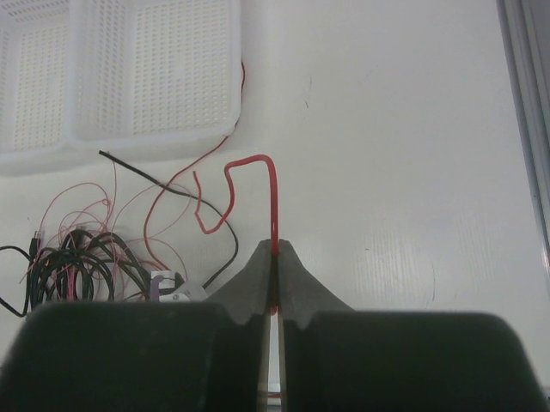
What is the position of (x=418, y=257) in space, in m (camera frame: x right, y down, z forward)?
(0.200, 0.065, 0.466)

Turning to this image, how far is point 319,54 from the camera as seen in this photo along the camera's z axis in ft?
1.78

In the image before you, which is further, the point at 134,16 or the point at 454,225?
the point at 134,16

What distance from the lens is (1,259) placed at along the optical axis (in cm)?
59.9

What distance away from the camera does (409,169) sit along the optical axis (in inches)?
19.20

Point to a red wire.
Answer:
(273, 193)

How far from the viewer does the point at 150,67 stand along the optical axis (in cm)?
59.3

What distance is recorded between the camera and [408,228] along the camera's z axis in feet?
1.56

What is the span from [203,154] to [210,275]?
198mm

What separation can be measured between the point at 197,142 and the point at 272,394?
0.41m

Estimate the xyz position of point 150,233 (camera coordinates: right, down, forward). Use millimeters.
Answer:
(-206, 39, 551)

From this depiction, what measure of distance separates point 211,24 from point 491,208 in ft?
1.76

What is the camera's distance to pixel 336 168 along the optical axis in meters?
0.51

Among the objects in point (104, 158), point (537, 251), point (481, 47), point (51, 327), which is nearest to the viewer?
point (51, 327)

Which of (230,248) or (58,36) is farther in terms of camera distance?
(58,36)

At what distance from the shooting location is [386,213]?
48.4 centimetres

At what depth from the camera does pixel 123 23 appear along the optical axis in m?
0.59

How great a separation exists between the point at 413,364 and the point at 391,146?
50.6cm
